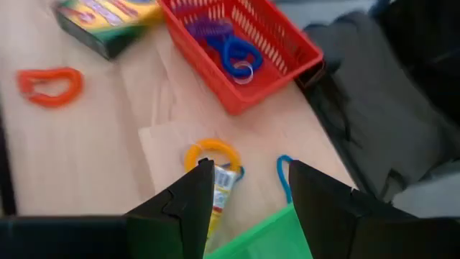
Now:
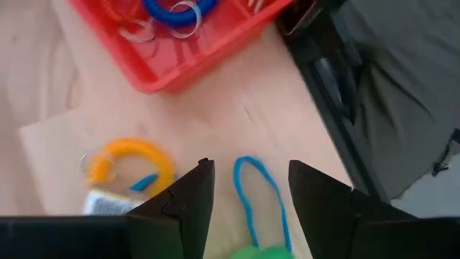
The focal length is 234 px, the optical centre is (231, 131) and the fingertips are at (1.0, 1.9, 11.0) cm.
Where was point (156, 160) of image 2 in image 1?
[229, 154]
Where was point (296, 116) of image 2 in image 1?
[311, 134]
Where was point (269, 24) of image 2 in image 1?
[291, 80]
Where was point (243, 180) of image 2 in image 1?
[282, 172]
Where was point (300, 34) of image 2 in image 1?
[311, 86]
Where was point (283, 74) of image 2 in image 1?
[302, 110]
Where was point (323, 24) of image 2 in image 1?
[326, 80]
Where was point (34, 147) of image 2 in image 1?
[147, 142]
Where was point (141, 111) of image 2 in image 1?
[215, 125]
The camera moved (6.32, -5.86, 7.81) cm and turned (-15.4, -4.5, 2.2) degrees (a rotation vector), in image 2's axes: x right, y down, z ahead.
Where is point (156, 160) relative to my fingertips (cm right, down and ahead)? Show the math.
Same point in image 1: (229, 154)
Lens distortion: small
With the camera's turn undone = (229, 154) rotated by (15.4, 4.5, -2.2) degrees = (247, 90)
Disparity in x = 247 − 156 = 91 px
Pixels from centre = 247 − 231 = 16 px
Depth = (focal length × move right − pixels from centre × move ahead) / disparity = (234 × 6.32 − 16 × 7.81) / 91 = (1478.88 − 124.96) / 91 = 1353.92 / 91 = 14.9 cm
Right of the camera = (x − centre x) × depth / focal length = (156 − 231) × 14.9 / 234 = -4.8 cm
Down from the camera = (y − centre y) × depth / focal length = (160 − 131) × 14.9 / 234 = 1.8 cm
From the fingertips = (right, down, depth) − fingertips = (-4.8, 1.8, 14.9) − (1.0, 1.9, 11.0) = (-5.8, -0.1, 3.9) cm
Between the fingers? no
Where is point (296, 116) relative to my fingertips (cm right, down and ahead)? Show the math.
Same point in image 1: (311, 134)
Lens distortion: small
With the camera's turn undone = (311, 134) rotated by (15.4, 4.5, -2.2) degrees = (334, 65)
Disparity in y = 65 − 116 = -51 px
Pixels from centre = 65 − 131 = -66 px
Depth = (focal length × move down − pixels from centre × move ahead) / disparity = (234 × (-5.86) − (-66) × 7.81) / (-51) = (-1371.24 − (-515.46)) / (-51) = -855.78 / (-51) = 16.8 cm
Right of the camera = (x − centre x) × depth / focal length = (296 − 231) × 16.8 / 234 = 4.7 cm
Down from the camera = (y − centre y) × depth / focal length = (116 − 131) × 16.8 / 234 = -1.1 cm
From the fingertips = (right, down, depth) − fingertips = (4.7, -1.1, 16.8) − (1.0, 1.9, 11.0) = (3.7, -3.0, 5.8) cm
Between the fingers? no
